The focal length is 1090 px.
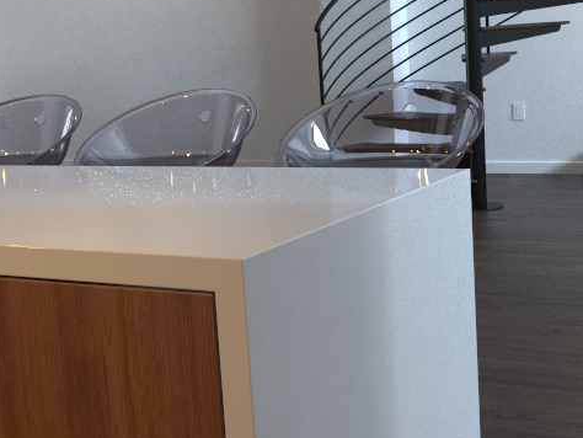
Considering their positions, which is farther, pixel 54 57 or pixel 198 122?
pixel 54 57

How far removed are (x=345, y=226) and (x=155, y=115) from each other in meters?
1.53

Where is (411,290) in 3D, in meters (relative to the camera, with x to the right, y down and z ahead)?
(0.22, 0.13, 2.03)

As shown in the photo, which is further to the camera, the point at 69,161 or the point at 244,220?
the point at 69,161

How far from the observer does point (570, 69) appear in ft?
25.9

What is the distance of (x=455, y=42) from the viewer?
829 centimetres

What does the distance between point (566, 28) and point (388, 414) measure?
6.42m

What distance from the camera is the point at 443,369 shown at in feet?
7.15

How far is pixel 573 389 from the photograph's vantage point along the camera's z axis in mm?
3452

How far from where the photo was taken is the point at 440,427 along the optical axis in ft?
7.14

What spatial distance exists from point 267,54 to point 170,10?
105 centimetres

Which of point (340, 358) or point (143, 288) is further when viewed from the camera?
point (340, 358)

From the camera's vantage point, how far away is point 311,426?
5.59 feet

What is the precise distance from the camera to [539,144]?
26.6 feet

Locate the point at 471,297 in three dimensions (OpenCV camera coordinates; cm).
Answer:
(38, 16, 231)

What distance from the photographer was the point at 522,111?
813cm

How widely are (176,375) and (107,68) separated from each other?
8646 mm

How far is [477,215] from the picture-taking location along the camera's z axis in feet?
21.5

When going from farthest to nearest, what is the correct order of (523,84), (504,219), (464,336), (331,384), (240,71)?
(240,71) → (523,84) → (504,219) → (464,336) → (331,384)

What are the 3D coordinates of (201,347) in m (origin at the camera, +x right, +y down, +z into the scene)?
(-0.13, 0.19, 1.58)

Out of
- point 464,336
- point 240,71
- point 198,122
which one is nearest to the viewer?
point 464,336

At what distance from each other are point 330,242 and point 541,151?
21.8 ft

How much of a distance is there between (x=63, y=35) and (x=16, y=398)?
8.77m
